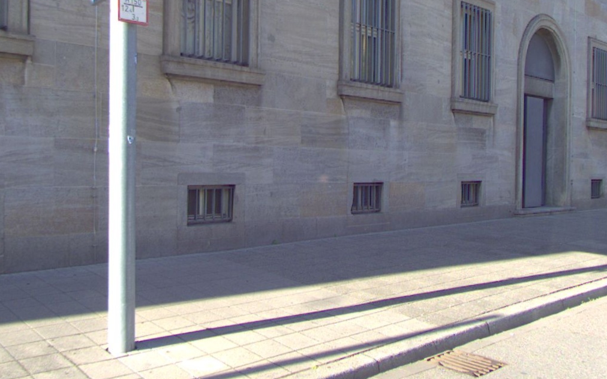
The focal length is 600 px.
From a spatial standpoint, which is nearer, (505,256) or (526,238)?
(505,256)

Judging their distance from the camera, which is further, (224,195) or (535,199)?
(535,199)

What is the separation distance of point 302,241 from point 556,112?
1004 centimetres

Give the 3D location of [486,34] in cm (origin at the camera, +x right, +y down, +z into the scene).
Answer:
(391, -321, 1292)

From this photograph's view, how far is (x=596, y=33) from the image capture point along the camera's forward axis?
667 inches

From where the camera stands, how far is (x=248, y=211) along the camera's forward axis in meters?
8.72

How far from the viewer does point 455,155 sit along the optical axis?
40.6ft

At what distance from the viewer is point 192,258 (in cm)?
759

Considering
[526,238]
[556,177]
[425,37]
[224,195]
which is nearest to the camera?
[224,195]

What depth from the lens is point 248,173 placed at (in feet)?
28.6

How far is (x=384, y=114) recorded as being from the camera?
10.7 meters

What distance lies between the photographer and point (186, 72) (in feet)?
25.7

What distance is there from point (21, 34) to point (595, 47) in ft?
51.2

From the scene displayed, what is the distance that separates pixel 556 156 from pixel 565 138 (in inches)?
19.9

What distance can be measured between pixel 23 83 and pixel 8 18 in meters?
0.69

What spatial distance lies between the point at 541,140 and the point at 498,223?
4156 mm

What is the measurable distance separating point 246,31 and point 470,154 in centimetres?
618

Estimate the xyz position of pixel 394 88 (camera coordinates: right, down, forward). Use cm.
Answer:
(164, -175, 1077)

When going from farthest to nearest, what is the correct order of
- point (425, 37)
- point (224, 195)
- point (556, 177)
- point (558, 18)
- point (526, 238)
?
point (556, 177), point (558, 18), point (425, 37), point (526, 238), point (224, 195)

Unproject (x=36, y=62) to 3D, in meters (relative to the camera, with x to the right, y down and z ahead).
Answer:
(-3.01, -1.37, 6.50)

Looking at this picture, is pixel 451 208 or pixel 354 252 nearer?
pixel 354 252

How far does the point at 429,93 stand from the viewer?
11657 mm

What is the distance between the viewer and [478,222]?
1237 centimetres
